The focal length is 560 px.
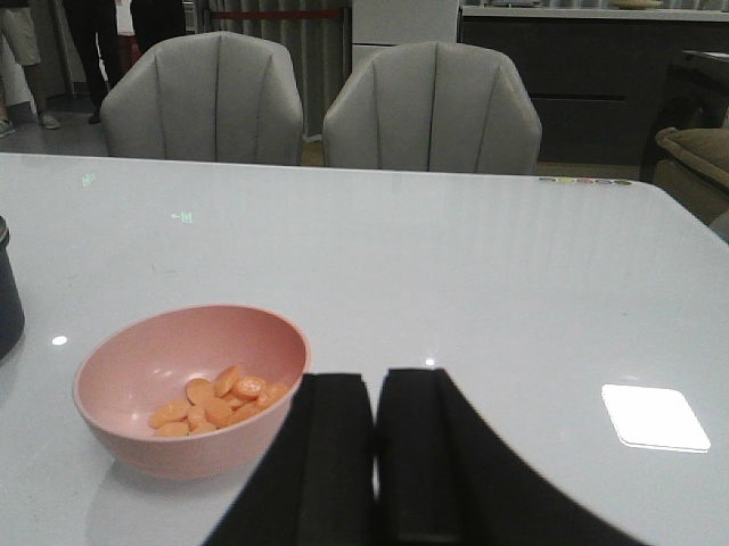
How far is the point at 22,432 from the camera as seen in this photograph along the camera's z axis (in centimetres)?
36.1

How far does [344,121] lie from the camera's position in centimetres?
121.1

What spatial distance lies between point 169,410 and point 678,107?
6.108ft

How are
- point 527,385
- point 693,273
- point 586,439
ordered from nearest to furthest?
point 586,439 < point 527,385 < point 693,273

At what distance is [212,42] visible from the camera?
133.9 cm

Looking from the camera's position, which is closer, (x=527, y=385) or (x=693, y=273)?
(x=527, y=385)

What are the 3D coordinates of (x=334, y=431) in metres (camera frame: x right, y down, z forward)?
(-0.004, 0.028, 0.093)

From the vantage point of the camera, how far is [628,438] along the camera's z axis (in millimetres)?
365

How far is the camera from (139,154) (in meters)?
1.318

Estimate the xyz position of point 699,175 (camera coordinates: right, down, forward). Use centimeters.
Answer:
(79.0, -19.6, 132.1)

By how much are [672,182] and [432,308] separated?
1183 millimetres

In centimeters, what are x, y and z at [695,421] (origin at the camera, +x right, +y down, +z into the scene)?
(22.5, 10.9, 38.0)

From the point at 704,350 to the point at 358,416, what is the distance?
1.496 feet

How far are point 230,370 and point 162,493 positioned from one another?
91 mm

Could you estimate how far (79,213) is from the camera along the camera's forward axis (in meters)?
0.713

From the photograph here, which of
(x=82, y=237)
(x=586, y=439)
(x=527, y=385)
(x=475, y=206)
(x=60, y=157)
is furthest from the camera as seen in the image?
(x=60, y=157)

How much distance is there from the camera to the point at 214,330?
1.289 feet

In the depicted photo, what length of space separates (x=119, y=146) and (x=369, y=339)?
1051 millimetres

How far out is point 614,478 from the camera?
33.5cm

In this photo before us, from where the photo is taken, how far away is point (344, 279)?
1.832 ft

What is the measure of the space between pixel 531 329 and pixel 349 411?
1.346ft

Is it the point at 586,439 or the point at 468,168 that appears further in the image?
the point at 468,168

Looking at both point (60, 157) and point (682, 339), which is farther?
point (60, 157)
